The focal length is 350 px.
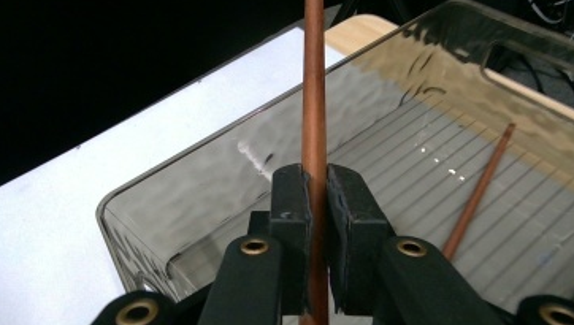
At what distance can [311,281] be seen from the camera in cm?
8.5

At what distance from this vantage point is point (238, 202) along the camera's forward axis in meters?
0.232

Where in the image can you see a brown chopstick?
[313, 95]

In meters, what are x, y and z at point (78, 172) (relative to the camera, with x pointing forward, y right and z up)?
(0.282, -0.174, -0.008)

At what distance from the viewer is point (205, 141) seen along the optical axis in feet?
0.603

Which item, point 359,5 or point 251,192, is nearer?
point 251,192

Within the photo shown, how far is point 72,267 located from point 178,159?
0.416 feet

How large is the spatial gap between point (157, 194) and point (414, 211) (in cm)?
15.7

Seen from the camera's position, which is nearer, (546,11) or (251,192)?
(251,192)

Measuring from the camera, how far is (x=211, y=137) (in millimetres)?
185

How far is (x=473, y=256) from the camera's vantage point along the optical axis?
0.660ft

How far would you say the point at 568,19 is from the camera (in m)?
1.206

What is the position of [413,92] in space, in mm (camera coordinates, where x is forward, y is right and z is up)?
(285, 103, 57)

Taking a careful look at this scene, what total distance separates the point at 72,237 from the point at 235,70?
7.97 inches

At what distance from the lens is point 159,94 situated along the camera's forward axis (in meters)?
0.408

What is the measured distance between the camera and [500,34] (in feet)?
0.746

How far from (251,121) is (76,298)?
16.0 centimetres
